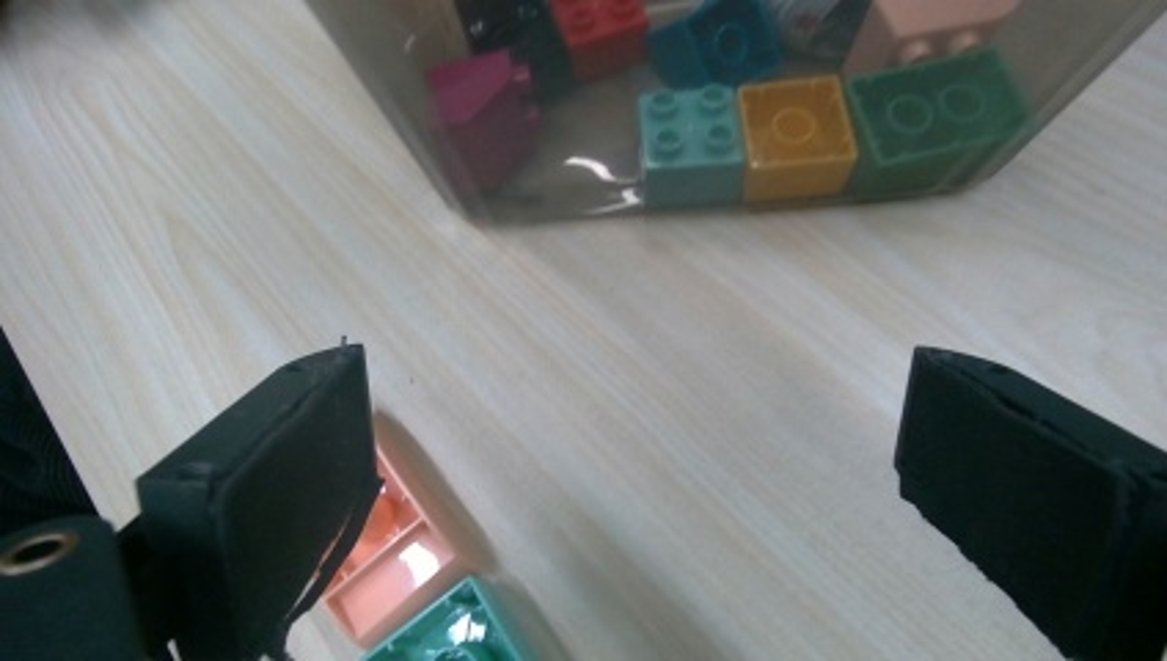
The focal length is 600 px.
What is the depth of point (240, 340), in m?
0.205
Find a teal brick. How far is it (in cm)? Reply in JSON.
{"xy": [692, 125], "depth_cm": 19.1}
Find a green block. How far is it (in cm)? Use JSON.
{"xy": [937, 108], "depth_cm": 16.7}
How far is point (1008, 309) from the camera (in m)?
0.182
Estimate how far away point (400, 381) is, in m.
0.192
